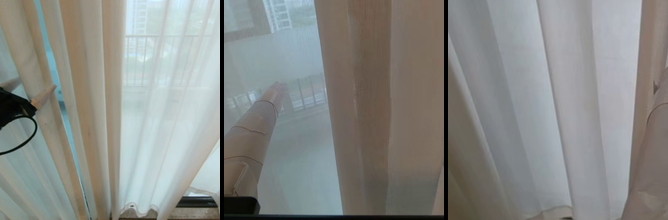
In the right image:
What depth does the camera see the surface at column 599, row 65 at? Answer: 62.9 cm
what depth is the surface at column 468, row 105 at Answer: 73.8 cm
camera to the surface at column 480, row 129 distance pls Answer: 79.0 cm
please estimate depth for the surface at column 646, row 91 Answer: 56.6 cm
